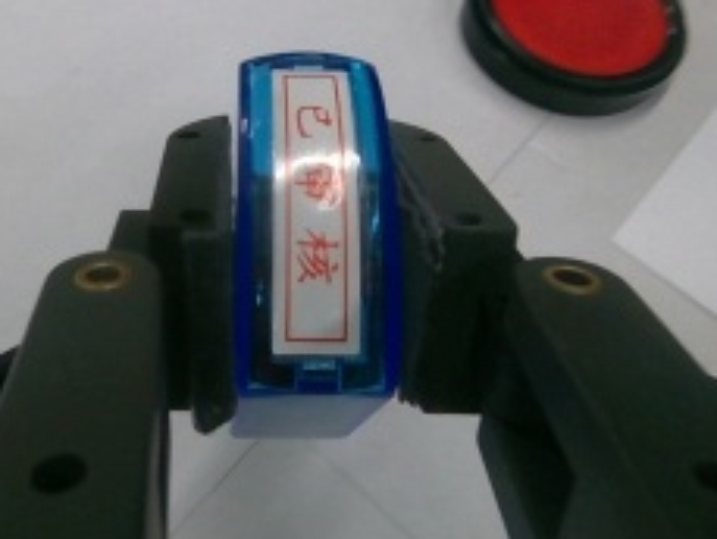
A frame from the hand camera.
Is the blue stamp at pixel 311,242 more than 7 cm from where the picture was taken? Yes
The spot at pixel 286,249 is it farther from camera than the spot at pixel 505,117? No
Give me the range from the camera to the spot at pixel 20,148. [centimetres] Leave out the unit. 18
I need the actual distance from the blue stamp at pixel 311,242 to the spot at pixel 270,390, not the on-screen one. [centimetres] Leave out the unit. 2
